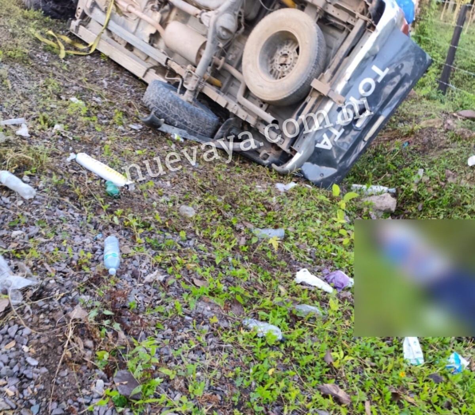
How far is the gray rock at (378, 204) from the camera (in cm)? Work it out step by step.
Endpoints: (364, 198), (396, 204)
Actual span ~ 33.7 cm
Span in pixels = sqrt((396 - 364)**2 + (204 - 198)**2) = 33 px
Focal length ~ 440 px
Distance = focal length * actual span / span in pixels = 440 * 33.7 / 33 = 449.3 cm
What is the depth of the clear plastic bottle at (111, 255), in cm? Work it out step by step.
Endpoints: (112, 235), (111, 275)
Actual span ~ 23.4 cm
Span in pixels = sqrt((112 - 111)**2 + (275 - 235)**2) = 40 px
Distance = focal length * actual span / span in pixels = 440 * 23.4 / 40 = 257.4 cm
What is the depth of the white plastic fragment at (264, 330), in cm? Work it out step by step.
Endpoints: (242, 324), (282, 334)
Actual span ~ 23.8 cm
Span in pixels = sqrt((282 - 242)**2 + (334 - 324)**2) = 41 px
Distance = focal length * actual span / span in pixels = 440 * 23.8 / 41 = 255.4 cm
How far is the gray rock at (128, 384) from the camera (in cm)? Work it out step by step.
Endpoints: (117, 371), (138, 399)
Actual span ~ 16.1 cm
Span in pixels = sqrt((138 - 117)**2 + (399 - 371)**2) = 35 px
Distance = focal length * actual span / span in pixels = 440 * 16.1 / 35 = 202.4 cm
